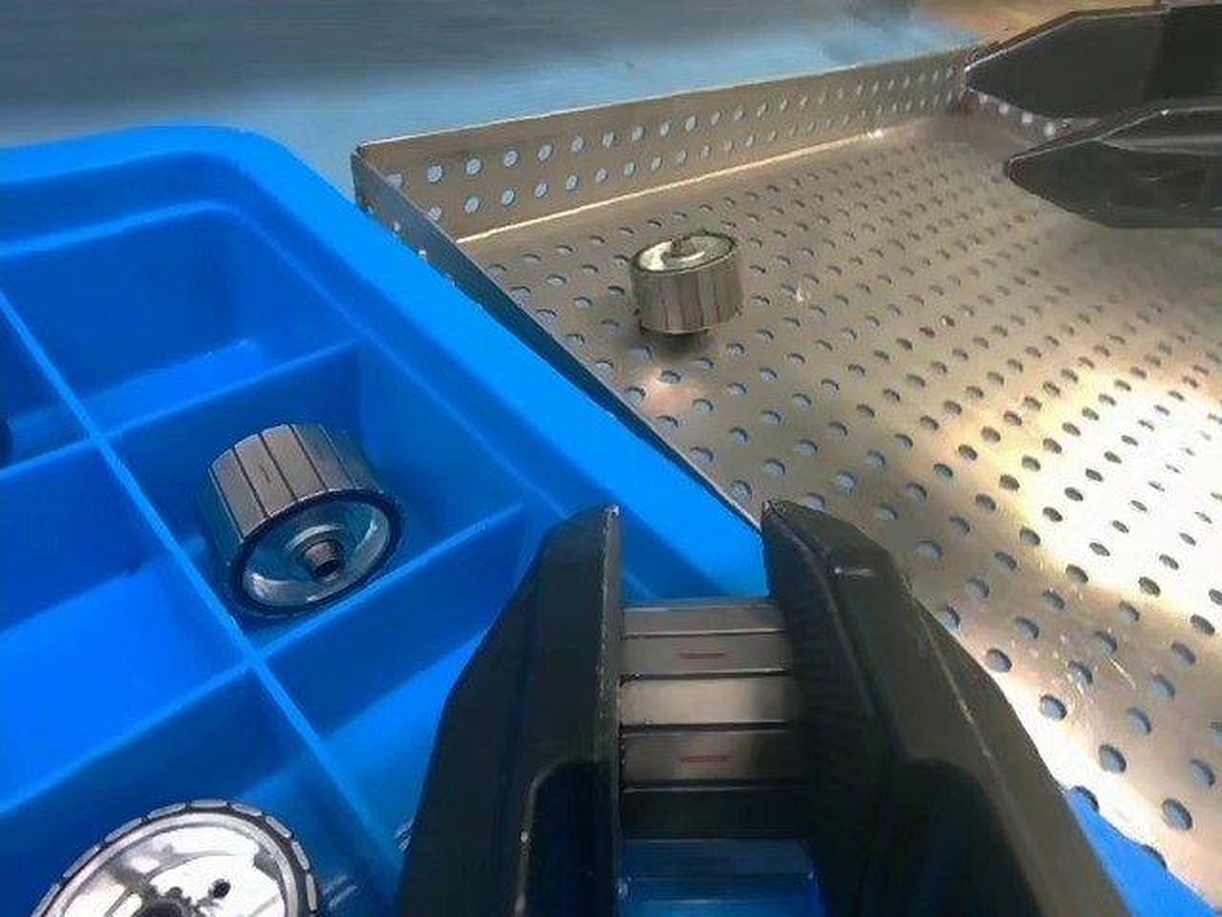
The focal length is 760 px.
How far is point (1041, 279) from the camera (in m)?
0.327
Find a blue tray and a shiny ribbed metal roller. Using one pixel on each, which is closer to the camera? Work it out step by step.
Blue tray: pixel (298, 325), depth ≈ 16.8 cm
Shiny ribbed metal roller: pixel (302, 520), depth ≈ 13.4 cm
Compare the depths: 13.4 < 16.8
Answer: shiny ribbed metal roller
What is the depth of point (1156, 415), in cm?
27.0
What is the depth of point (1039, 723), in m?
0.174
